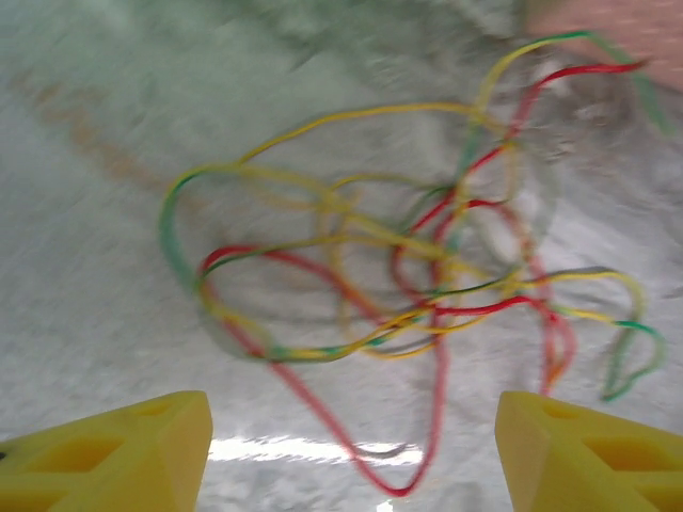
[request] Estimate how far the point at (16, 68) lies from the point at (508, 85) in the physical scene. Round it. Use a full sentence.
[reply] Measured in 3D, the distance from the point at (508, 85) to the point at (16, 68) is 20 centimeters.
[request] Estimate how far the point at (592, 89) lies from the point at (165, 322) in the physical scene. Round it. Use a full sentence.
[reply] Measured in 3D, the distance from the point at (165, 322) to the point at (592, 89) is 24 centimeters.
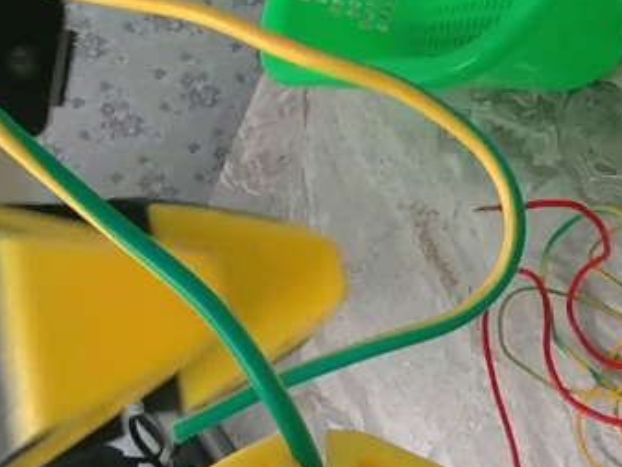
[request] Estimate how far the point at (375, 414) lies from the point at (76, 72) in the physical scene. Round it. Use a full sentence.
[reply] Measured in 3D, the distance from the point at (76, 72) to the point at (375, 414) is 46 centimeters.
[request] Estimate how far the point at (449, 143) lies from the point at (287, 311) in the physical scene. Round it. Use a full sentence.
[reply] Measured in 3D, the distance from the point at (287, 311) to the point at (449, 143) is 30 centimeters.
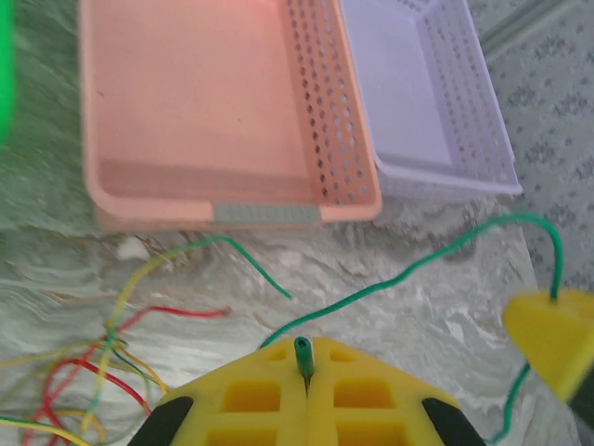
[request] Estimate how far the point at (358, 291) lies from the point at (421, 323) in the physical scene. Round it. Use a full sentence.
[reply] Measured in 3D, the distance from the point at (421, 323) to the point at (358, 291) is 10 centimeters.
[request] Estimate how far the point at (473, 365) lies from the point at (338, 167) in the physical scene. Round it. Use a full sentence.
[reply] Measured in 3D, the distance from the point at (338, 167) to the point at (473, 365) is 29 centimeters.
